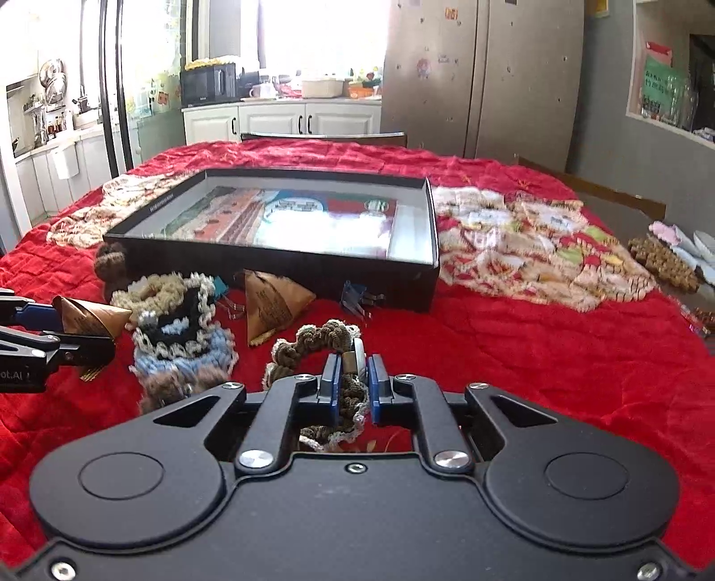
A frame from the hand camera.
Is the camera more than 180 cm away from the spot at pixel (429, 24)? no
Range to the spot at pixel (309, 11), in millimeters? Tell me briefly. From where the picture was taken, the spot at pixel (309, 11) is about 1723 mm away.
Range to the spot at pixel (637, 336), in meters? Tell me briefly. The distance from the camera to the spot at pixel (637, 336) is 0.22 m.
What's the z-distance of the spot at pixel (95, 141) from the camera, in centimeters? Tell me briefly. The distance between the lens and the spot at pixel (95, 141) is 179 cm.
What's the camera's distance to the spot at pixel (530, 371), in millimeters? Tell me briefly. From where the picture was taken, the spot at pixel (530, 371) is about 196 mm away.
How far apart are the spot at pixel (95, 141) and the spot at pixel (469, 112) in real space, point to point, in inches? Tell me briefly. The distance from the spot at pixel (95, 141) to the spot at pixel (469, 112) is 101 in.
